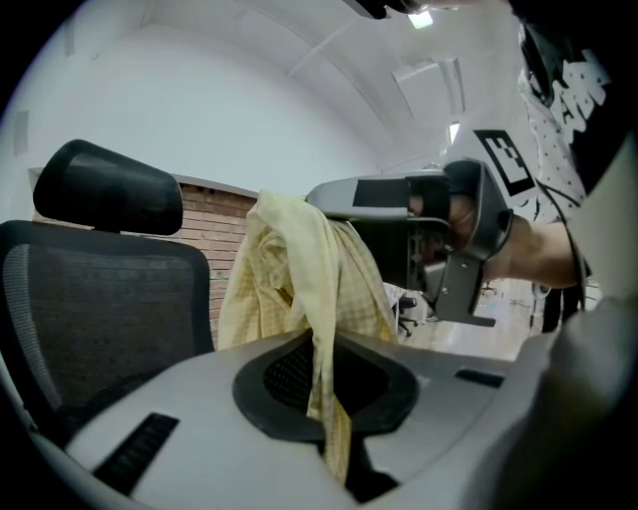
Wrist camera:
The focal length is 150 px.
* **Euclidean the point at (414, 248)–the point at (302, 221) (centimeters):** 11.3
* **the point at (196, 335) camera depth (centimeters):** 29.9
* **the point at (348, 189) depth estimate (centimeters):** 10.3
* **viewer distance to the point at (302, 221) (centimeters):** 11.0
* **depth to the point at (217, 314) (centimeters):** 81.2
